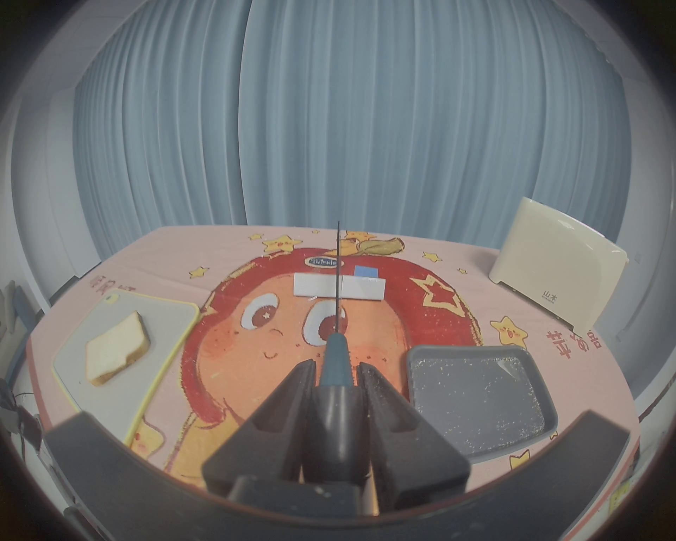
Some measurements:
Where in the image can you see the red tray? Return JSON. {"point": null}
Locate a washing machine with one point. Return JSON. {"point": null}
Point to the dark grey rectangular tray. Return JSON. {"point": [478, 398]}
